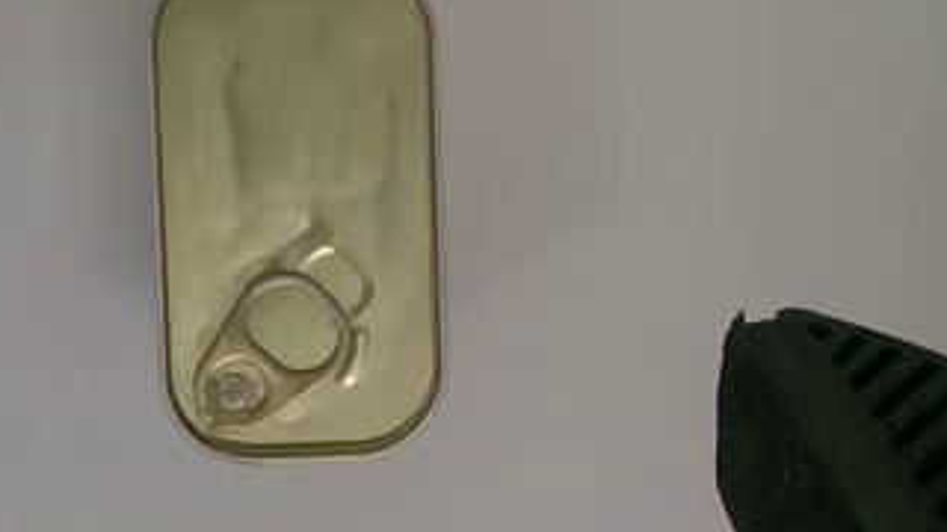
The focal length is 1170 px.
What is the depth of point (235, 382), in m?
0.231
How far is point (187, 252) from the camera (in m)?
0.229
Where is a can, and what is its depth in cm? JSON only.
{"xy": [297, 96], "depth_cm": 22.8}
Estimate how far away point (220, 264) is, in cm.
22.9
